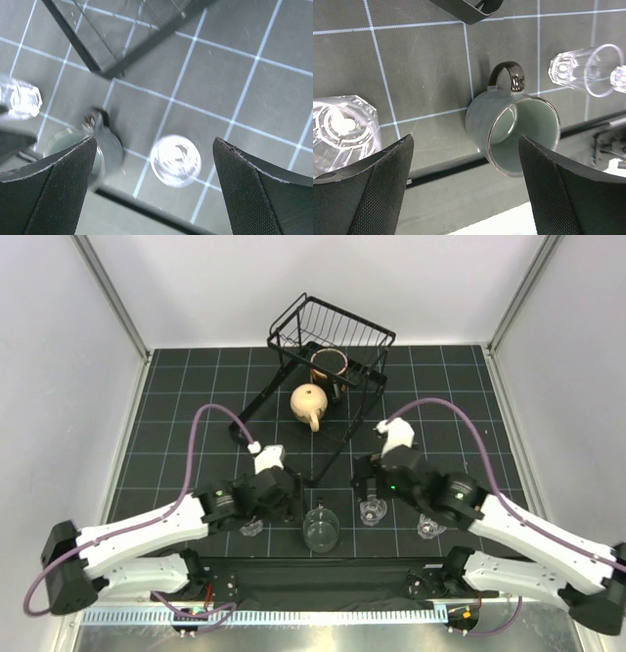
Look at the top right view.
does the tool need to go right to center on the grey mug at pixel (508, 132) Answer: Yes.
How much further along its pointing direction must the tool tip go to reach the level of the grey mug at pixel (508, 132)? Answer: About 9.0 centimeters.
